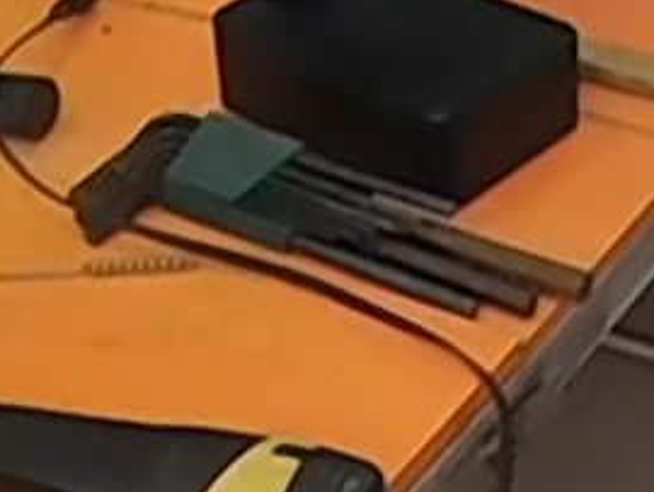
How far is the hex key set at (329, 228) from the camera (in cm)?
55.9
